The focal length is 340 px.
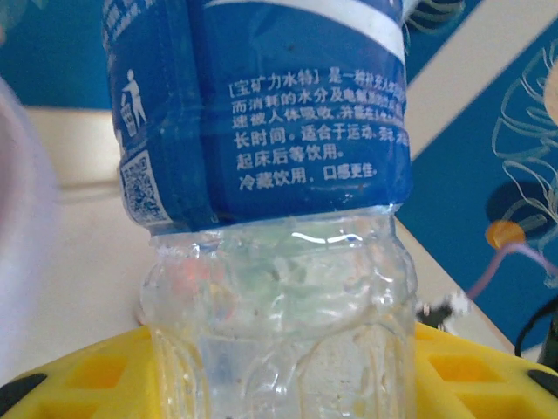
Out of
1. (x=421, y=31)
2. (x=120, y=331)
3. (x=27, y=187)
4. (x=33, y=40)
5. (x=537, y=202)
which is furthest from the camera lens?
(x=421, y=31)

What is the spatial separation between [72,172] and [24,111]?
127 millimetres

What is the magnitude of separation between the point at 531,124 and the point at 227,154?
70.7 centimetres

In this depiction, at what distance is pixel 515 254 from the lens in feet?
2.08

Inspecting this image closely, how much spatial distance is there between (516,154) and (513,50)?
0.18 meters

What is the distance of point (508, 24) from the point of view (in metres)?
0.58

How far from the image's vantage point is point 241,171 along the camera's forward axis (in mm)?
61

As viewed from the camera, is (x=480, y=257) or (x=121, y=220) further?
(x=480, y=257)

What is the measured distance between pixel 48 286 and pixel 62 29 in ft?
0.94

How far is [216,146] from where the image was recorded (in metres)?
0.06

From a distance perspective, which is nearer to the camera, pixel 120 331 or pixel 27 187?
pixel 27 187

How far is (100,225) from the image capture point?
1.623 ft

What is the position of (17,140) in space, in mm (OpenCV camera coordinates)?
(-118, -30, 152)

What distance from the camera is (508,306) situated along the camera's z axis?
2.143ft

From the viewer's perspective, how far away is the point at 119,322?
418 millimetres

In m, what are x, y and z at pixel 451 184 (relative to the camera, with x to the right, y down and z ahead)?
(0.344, -0.049, 0.683)

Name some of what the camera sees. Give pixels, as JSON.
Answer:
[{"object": "bottle", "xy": [279, 288]}]

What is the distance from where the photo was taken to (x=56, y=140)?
1.474ft
